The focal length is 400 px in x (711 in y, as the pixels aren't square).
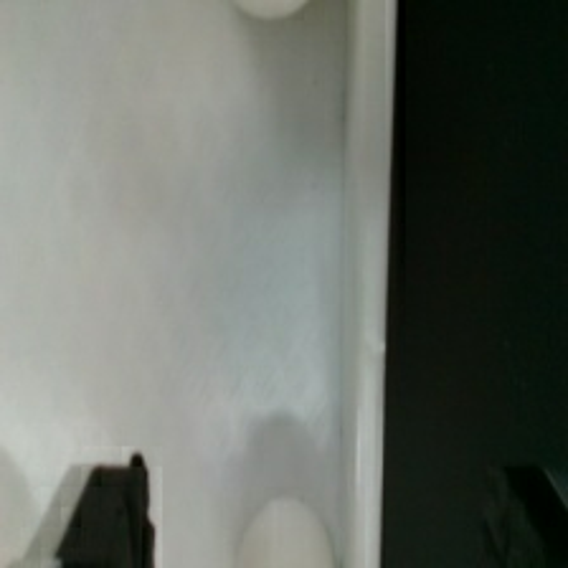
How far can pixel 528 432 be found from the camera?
18.0cm

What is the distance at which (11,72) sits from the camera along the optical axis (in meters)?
0.152

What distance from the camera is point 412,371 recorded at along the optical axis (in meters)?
0.175

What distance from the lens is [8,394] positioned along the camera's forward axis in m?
0.170

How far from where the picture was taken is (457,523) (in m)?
0.187

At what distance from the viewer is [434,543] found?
0.189m
